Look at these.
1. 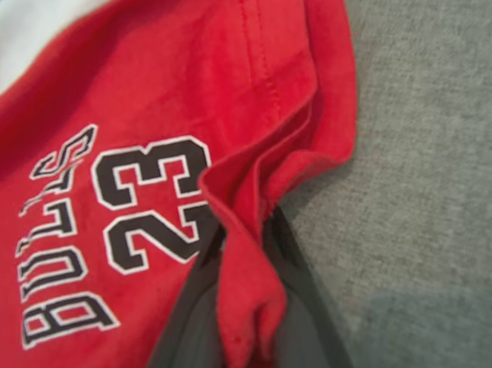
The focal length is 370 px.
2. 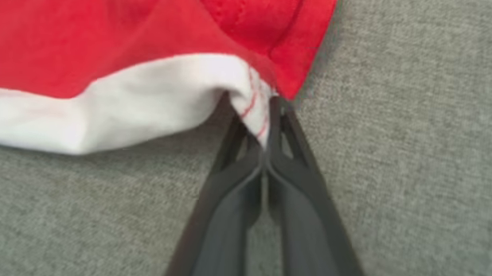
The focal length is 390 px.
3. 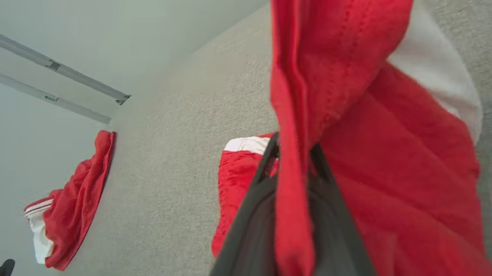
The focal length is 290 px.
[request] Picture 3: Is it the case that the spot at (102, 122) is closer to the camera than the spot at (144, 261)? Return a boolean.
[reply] false
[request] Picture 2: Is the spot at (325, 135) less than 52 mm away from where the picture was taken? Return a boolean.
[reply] false
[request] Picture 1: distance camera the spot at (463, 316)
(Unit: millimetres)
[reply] The camera sees the spot at (463, 316) at a depth of 73 mm.
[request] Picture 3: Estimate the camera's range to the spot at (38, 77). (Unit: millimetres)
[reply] The spot at (38, 77) is at a depth of 982 mm.
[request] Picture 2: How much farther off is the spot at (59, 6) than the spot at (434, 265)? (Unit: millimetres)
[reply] The range offset of the spot at (59, 6) beyond the spot at (434, 265) is 46 mm.
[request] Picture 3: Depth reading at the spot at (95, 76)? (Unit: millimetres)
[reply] The range from the camera to the spot at (95, 76) is 1069 mm.
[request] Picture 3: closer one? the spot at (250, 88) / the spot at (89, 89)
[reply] Between the spot at (250, 88) and the spot at (89, 89), the lens is nearest to the spot at (250, 88).
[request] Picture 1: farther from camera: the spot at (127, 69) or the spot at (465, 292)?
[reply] Checking the spot at (127, 69) against the spot at (465, 292), the farther from the camera turns out to be the spot at (127, 69).
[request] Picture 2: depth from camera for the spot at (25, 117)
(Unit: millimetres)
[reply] The distance from the camera to the spot at (25, 117) is 122 mm.
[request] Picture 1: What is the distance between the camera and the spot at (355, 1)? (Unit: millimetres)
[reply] From the lens, the spot at (355, 1) is about 111 mm away.
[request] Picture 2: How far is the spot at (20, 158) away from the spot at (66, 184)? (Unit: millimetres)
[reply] Straight-line distance, the spot at (20, 158) to the spot at (66, 184): 20 mm.
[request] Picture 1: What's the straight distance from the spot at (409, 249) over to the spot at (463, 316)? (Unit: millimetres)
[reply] As the crow flies, the spot at (409, 249) to the spot at (463, 316) is 16 mm.
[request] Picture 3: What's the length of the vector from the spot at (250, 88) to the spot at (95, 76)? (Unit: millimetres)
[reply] The vector from the spot at (250, 88) to the spot at (95, 76) has a length of 940 mm.
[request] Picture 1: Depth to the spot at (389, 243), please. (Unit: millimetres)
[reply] Looking through the camera, the spot at (389, 243) is about 82 mm away.
